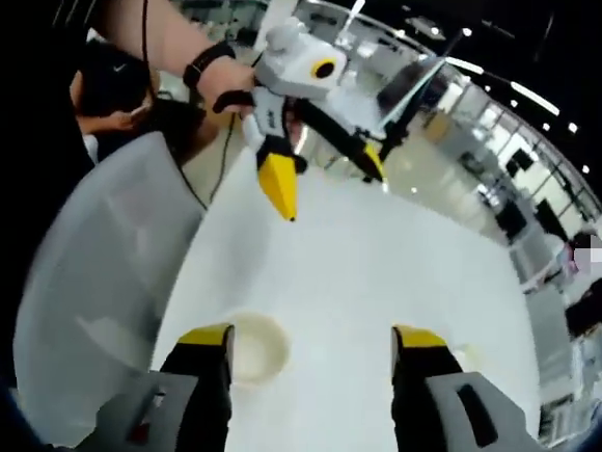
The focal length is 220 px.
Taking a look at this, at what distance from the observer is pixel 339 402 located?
0.764 feet

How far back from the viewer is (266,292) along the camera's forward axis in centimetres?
31.7

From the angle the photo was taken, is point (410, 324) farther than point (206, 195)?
No

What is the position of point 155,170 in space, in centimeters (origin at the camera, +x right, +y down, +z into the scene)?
(-20.3, -7.7, 25.2)

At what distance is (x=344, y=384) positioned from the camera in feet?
0.829

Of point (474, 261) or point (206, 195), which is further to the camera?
point (206, 195)

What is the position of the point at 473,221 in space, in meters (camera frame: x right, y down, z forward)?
(2.841, -0.089, 2.830)

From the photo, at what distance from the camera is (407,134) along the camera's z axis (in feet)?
1.889

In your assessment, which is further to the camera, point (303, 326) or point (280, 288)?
point (280, 288)

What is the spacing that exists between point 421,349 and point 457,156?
228.72 inches

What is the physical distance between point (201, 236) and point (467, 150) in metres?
5.855

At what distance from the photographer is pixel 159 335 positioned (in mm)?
224

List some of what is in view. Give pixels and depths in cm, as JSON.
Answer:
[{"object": "open-mouthed cup", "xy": [252, 348], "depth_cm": 17.9}]

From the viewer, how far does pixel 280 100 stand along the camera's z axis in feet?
0.638

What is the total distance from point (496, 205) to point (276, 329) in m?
5.539

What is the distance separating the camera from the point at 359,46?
4298 millimetres

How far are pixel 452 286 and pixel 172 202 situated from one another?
2.043 ft

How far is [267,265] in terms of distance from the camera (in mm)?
346
